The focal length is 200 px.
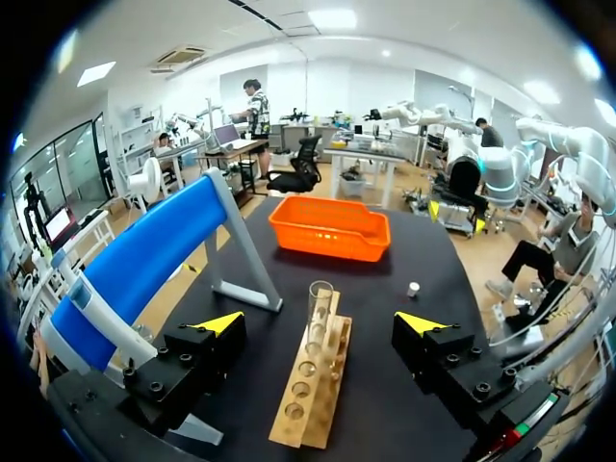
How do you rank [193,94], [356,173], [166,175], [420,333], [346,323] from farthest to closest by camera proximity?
[193,94] > [166,175] > [356,173] > [346,323] > [420,333]

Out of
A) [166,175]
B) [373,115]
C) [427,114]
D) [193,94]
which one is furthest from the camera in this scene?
[193,94]

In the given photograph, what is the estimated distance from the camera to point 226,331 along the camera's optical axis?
0.264 ft

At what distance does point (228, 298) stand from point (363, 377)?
0.31m

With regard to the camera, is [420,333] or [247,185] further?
[247,185]

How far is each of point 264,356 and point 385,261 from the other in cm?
36.3

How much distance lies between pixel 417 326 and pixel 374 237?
0.51 metres

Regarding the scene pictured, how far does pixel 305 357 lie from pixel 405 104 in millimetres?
2762

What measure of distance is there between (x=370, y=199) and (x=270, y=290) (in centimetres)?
247.0

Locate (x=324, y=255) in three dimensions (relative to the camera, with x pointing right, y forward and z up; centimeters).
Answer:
(1.7, 51.7, -3.7)

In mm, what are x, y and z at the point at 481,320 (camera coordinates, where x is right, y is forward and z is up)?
(381, 334, -186)

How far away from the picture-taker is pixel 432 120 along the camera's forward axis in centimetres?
122.3

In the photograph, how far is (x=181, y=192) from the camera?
0.635 ft

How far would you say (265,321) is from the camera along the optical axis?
36.0 cm

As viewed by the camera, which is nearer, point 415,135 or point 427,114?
point 427,114

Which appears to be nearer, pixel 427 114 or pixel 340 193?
pixel 427 114

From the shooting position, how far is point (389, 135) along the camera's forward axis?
3114 millimetres

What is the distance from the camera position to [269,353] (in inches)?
12.11

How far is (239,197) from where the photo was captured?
2453 millimetres

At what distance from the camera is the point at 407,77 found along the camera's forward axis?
3327 millimetres

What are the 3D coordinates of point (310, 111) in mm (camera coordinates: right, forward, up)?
(-189, 4359, 3240)

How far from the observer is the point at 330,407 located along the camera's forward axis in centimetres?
22.6

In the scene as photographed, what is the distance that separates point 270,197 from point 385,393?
733 millimetres
